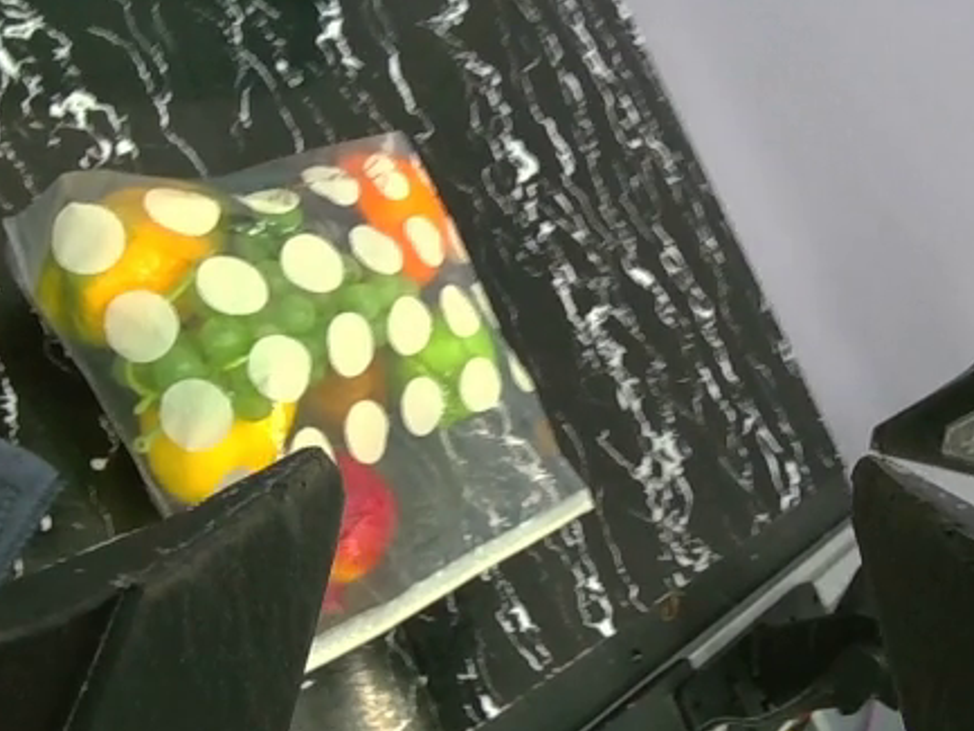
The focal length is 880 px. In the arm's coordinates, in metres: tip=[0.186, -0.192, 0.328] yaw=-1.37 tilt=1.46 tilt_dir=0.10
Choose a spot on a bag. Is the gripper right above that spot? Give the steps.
Bag: pixel (253, 316)
Spot straight below the gripper: (69, 709)
Error right in the picture ≈ 0.002 m
Error up in the picture ≈ 0.146 m
Picture right, in the arm's axes = (cos(yaw), sin(yaw)) = (cos(-1.37), sin(-1.37)) = (0.199, -0.980)
Picture up, in the arm's axes = (-sin(yaw), cos(yaw)) = (0.980, 0.199)
Move = error right · picture right + error up · picture up = 0.002 · (0.199, -0.980) + 0.146 · (0.980, 0.199) = (0.143, 0.027) m
Goal = tip + move = (0.186, -0.192) + (0.143, 0.027) = (0.329, -0.165) m
Length of the move = √(0.143² + 0.027²) = 0.146 m
Lined up (within 0.02 m)? 0.146 ≥ 0.02, so no
